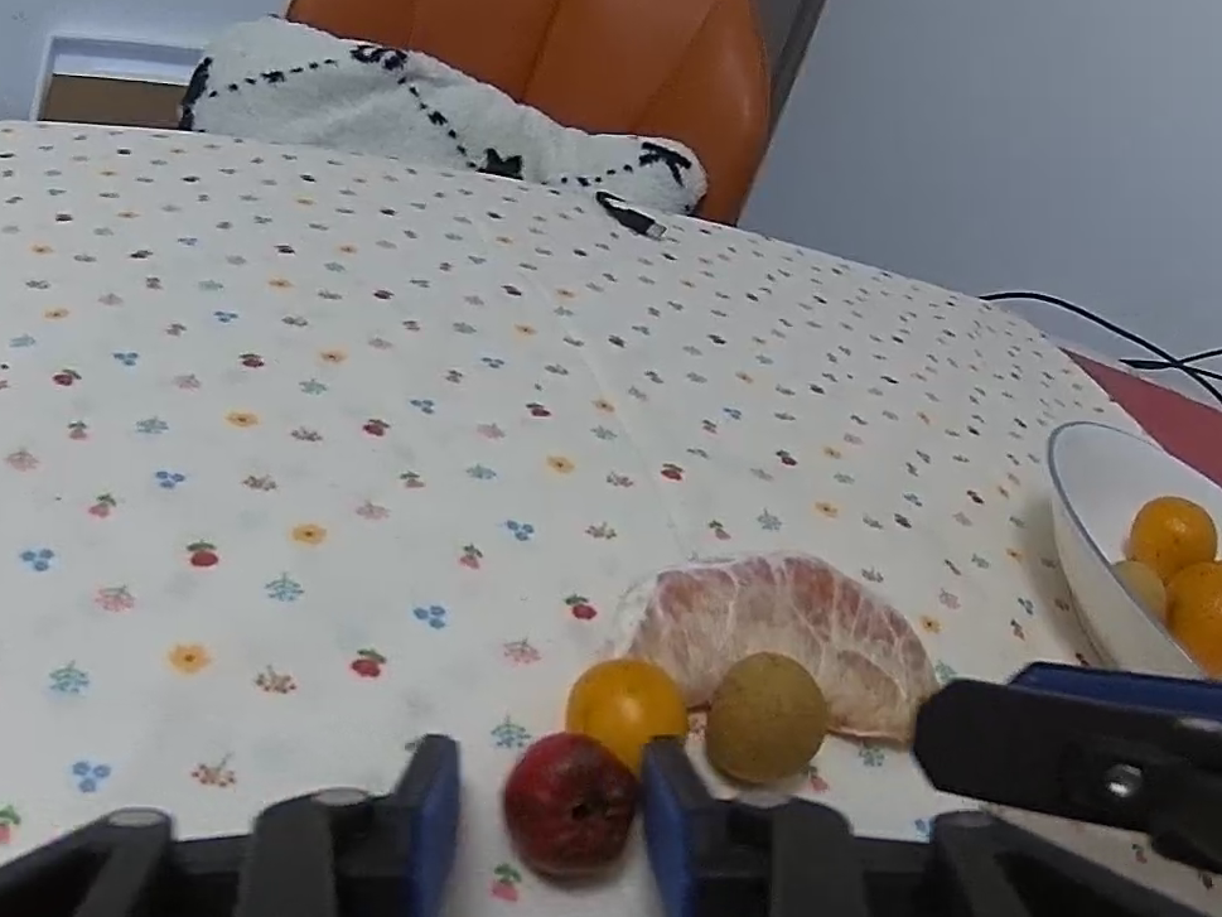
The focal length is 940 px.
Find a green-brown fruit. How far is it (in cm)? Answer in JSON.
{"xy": [766, 720], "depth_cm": 18.8}
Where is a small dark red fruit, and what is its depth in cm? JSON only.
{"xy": [569, 795], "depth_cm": 15.6}
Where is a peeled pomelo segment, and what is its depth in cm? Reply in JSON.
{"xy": [703, 618], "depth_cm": 21.3}
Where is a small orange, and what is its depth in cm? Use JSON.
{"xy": [1172, 532], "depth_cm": 31.8}
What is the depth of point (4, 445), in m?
0.206
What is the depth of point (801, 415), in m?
0.356
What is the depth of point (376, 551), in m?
0.221
